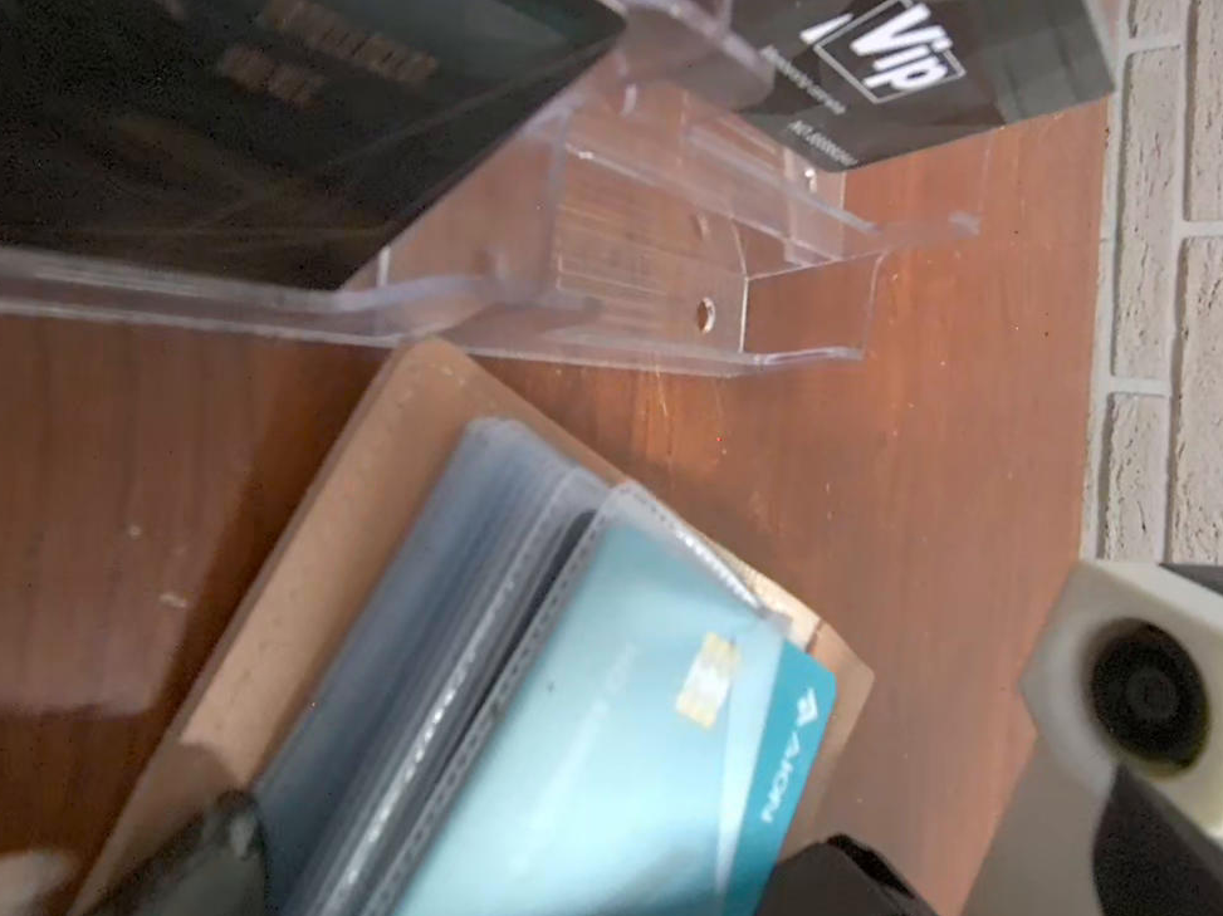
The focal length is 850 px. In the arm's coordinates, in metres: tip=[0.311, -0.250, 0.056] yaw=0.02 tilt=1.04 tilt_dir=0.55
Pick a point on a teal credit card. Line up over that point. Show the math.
Teal credit card: at (544, 798)
Where the gripper would land: (562, 785)
Gap right in the picture ≈ -0.002 m
Gap up in the picture ≈ -0.002 m
Picture right, in the arm's axes = (cos(yaw), sin(yaw)) = (cos(0.02), sin(0.02)) = (1.000, 0.020)
Picture up, in the arm's axes = (-sin(yaw), cos(yaw)) = (-0.020, 1.000)
Move = gap right × picture right + gap up × picture up = -0.002 × (1.000, 0.020) + (-0.002) × (-0.020, 1.000) = (-0.002, -0.002) m
New position = tip + move = (0.311, -0.250) + (-0.002, -0.002) = (0.309, -0.252) m
Length of the move = √((-0.002)² + (-0.002)²) = 0.003 m
Lined up already (within 0.02 m)? 0.003 < 0.02, so yes
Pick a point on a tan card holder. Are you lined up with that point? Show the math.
Tan card holder: at (308, 601)
Where the gripper would land: (562, 785)
Gap right in the picture ≈ -0.019 m
Gap up in the picture ≈ 0.021 m
Picture right, in the arm's axes = (cos(yaw), sin(yaw)) = (cos(0.02), sin(0.02)) = (1.000, 0.020)
Picture up, in the arm's axes = (-sin(yaw), cos(yaw)) = (-0.020, 1.000)
Move = gap right × picture right + gap up × picture up = -0.019 × (1.000, 0.020) + 0.021 × (-0.020, 1.000) = (-0.019, 0.021) m
New position = tip + move = (0.311, -0.250) + (-0.019, 0.021) = (0.292, -0.229) m
Length of the move = √((-0.019)² + 0.021²) = 0.028 m
Lined up (within 0.02 m)? 0.028 ≥ 0.02, so no
